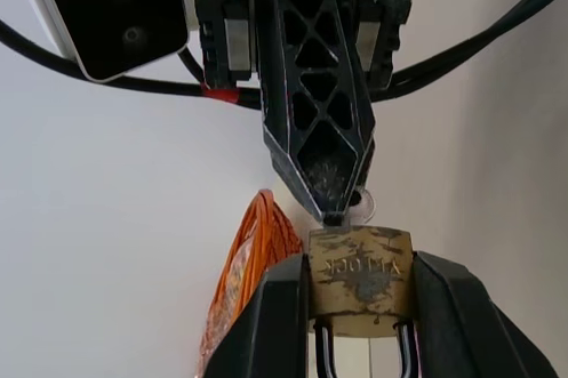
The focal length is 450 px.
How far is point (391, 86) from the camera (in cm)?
16.4
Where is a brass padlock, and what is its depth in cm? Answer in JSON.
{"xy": [359, 264], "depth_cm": 9.5}
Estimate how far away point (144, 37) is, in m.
0.15
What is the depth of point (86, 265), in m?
0.64
